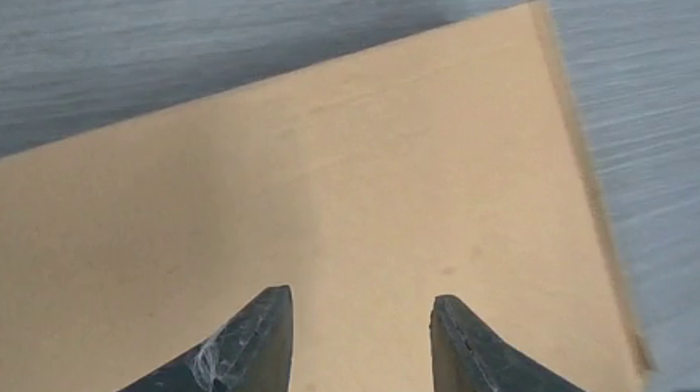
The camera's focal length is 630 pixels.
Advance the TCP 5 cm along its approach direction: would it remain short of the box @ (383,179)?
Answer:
Yes
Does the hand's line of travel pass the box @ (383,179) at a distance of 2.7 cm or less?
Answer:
No
